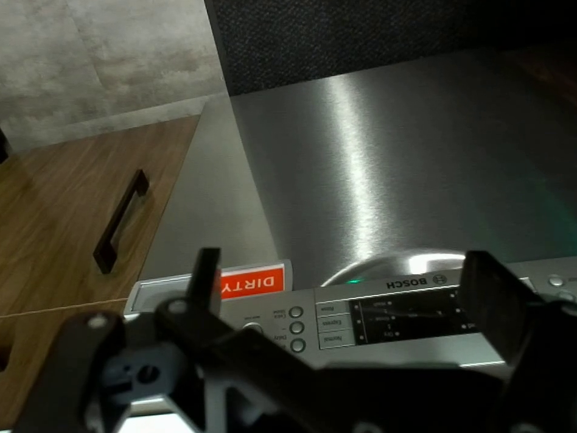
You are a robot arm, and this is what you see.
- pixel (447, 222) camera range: 49.2 centimeters
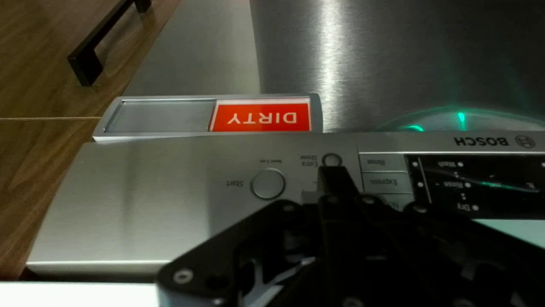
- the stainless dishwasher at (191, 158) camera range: 21.8 centimeters
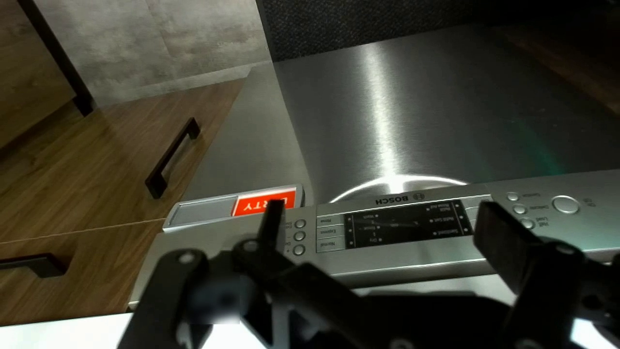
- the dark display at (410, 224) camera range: 35.5 centimeters
